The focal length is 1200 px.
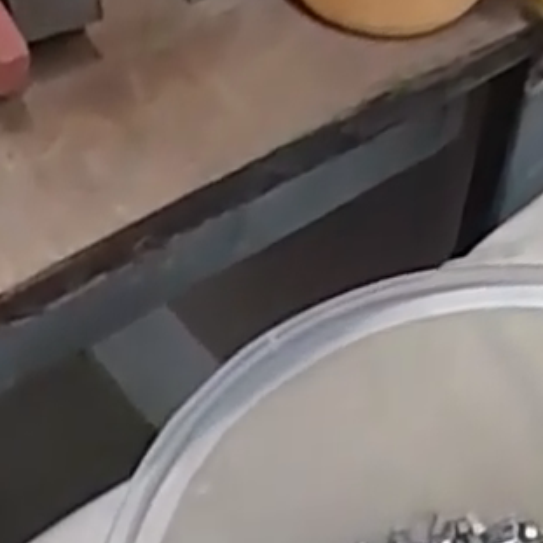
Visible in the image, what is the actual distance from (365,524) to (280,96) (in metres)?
0.119

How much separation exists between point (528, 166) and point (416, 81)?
3.05 inches

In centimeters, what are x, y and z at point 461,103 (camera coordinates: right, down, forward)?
(6.0, -5.2, 38.2)

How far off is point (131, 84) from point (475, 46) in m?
0.094

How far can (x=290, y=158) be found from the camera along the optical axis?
0.310 meters

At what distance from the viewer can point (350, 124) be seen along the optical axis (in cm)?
31.5

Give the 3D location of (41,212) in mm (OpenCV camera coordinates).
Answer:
(-56, -14, 291)

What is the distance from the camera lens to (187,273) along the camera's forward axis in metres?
0.349

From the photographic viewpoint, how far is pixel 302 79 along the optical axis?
317mm

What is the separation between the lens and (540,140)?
0.377 m

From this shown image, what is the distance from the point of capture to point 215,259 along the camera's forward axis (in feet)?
1.142

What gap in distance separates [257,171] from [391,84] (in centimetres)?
4.5

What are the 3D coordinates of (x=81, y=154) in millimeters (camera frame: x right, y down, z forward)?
(-48, -29, 303)

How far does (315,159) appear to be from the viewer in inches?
12.52

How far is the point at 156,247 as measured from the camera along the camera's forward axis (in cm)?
30.0

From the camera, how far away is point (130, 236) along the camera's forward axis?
0.958ft

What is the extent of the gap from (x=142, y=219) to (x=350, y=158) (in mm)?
68
